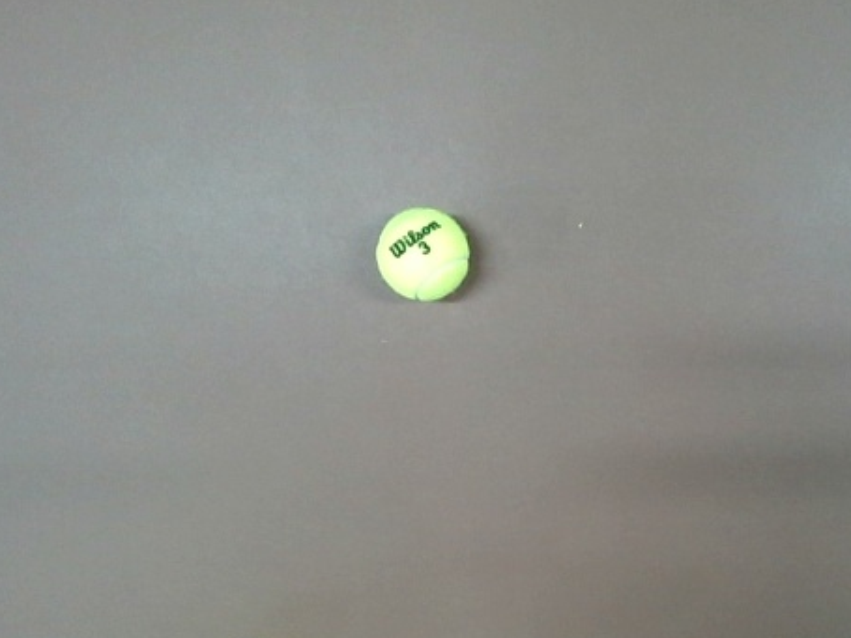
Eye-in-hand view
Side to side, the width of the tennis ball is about 70 millimetres.
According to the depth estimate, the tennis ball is 522 millimetres from the camera.
